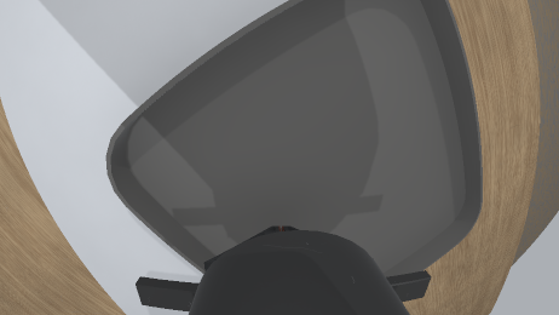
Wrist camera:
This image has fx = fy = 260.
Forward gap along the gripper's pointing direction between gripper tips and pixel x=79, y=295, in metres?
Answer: About 0.009 m
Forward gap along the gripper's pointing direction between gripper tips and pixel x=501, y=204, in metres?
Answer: About 0.047 m
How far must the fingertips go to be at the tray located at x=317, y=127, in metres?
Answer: About 0.060 m
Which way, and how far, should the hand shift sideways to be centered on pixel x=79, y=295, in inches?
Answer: Left: 6.9 in
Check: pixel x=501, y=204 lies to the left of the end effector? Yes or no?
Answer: No
